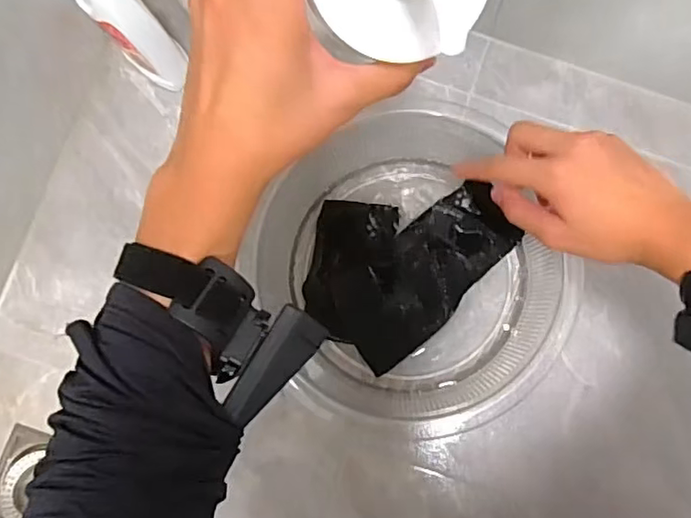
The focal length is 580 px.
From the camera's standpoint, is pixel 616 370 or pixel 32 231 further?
pixel 32 231

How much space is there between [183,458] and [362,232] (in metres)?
0.361

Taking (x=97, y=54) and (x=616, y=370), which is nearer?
(x=616, y=370)

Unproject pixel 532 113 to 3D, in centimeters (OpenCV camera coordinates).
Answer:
(21.0, -16.3, 63.1)

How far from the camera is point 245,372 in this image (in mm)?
306

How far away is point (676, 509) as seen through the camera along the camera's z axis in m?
0.564

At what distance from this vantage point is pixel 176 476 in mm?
283

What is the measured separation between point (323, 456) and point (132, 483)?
1.155ft

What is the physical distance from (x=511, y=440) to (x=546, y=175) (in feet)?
1.051

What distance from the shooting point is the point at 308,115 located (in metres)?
0.293

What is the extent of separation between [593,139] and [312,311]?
0.321 metres

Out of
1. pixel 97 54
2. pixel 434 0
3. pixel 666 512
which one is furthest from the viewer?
pixel 97 54

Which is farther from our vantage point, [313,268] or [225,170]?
[313,268]

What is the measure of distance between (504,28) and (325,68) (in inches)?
16.98

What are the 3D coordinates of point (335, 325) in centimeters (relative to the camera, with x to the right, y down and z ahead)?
(-0.9, 6.7, 58.5)

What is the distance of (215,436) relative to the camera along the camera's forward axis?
0.298m

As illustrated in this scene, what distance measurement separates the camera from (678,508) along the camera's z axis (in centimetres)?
56.5

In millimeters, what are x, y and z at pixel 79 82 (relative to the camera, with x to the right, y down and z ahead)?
(-278, -187, 646)

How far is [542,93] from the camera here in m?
0.633

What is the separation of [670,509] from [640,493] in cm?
3.6

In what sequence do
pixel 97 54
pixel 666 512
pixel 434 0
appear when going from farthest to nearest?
1. pixel 97 54
2. pixel 666 512
3. pixel 434 0

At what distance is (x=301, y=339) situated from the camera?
1.046 feet

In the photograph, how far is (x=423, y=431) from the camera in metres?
0.594
